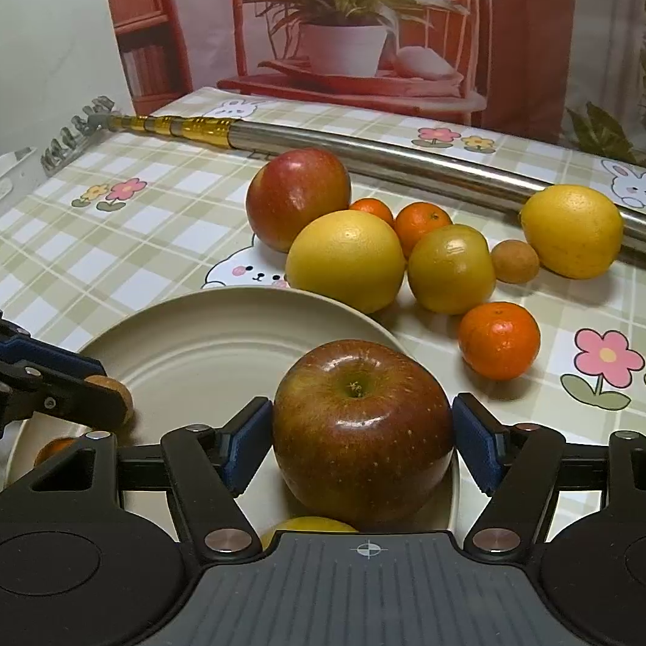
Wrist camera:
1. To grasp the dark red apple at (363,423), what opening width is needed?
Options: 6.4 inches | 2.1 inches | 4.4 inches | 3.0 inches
2.1 inches
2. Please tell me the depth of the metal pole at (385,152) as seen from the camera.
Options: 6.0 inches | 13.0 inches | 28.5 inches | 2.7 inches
13.0 inches
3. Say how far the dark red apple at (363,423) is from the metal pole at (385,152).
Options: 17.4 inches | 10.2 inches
10.2 inches
